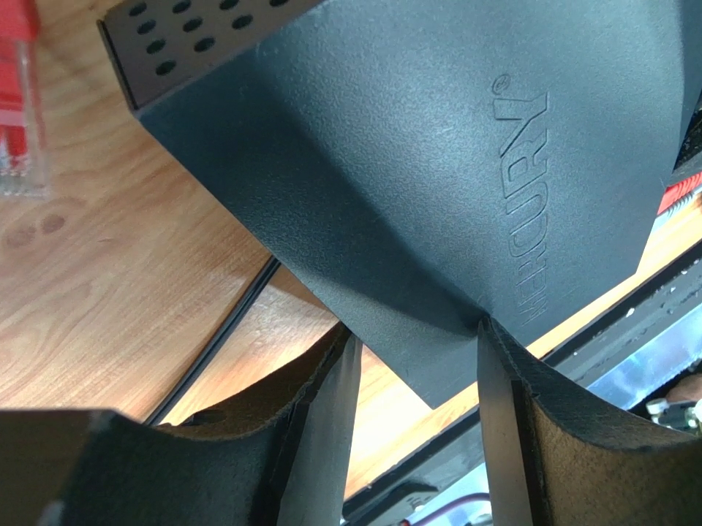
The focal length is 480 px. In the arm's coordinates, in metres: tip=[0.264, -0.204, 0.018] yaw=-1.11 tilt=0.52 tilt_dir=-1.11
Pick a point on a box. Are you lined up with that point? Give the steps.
Box: at (407, 165)
Where the gripper would land: (417, 327)
Error right in the image ~ -0.008 m
Error up in the image ~ 0.074 m
Image right, in the arm's axes = (cos(yaw), sin(yaw)) = (cos(-1.11), sin(-1.11)) = (0.445, -0.896)
Image up, in the arm's axes = (-sin(yaw), cos(yaw)) = (0.896, 0.445)
Move = error right * image right + error up * image up = -0.008 * (0.445, -0.896) + 0.074 * (0.896, 0.445) = (0.063, 0.040) m
Goal = tip + move = (0.264, -0.204) + (0.063, 0.040) = (0.327, -0.164) m
Length of the move = sqrt(0.063**2 + 0.040**2) = 0.075 m
Lined up (within 0.02 m)? 0.075 >= 0.02, so no
